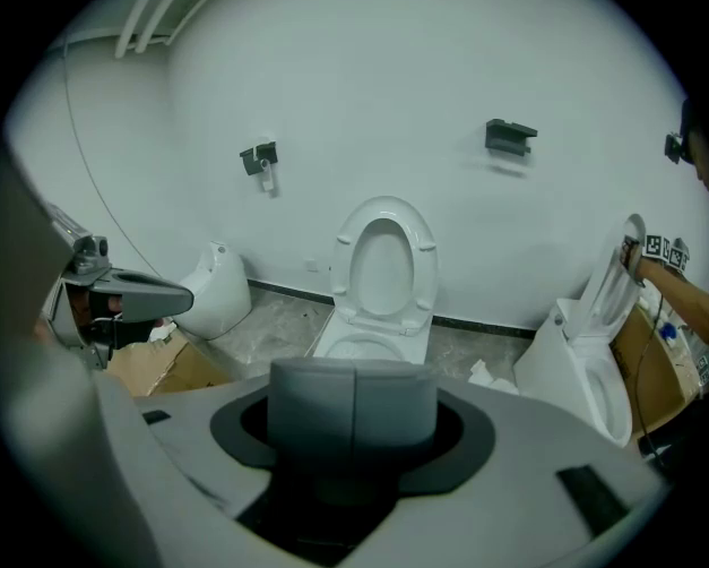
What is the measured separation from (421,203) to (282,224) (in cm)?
77.0

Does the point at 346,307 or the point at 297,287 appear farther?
the point at 297,287

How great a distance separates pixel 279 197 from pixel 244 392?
3.271 ft

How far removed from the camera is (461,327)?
0.977m

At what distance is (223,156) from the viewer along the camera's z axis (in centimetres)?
74.5

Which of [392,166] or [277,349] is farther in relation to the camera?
[277,349]

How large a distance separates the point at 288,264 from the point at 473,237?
43.02 inches

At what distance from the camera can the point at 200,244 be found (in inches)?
55.42

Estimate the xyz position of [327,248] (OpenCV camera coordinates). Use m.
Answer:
(-0.154, -0.202, 0.944)

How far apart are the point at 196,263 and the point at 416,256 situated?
2055 millimetres

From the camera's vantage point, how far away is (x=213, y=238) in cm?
126.5

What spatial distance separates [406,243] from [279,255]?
0.908 metres

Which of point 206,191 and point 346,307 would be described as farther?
point 206,191

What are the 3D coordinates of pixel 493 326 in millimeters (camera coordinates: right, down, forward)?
(877, 271, 885)

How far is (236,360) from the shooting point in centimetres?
91.4

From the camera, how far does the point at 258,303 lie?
1.309 metres

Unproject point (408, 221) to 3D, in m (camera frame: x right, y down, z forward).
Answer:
(0.147, -0.170, 0.433)

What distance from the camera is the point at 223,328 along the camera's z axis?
104.4 centimetres

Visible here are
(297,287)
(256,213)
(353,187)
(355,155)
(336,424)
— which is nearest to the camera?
(336,424)

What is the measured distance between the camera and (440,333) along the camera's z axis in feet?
3.275

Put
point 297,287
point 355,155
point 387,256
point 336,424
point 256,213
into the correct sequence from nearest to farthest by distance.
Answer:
point 336,424
point 387,256
point 355,155
point 256,213
point 297,287

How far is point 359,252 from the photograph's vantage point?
53.9 cm

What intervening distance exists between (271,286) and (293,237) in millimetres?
607
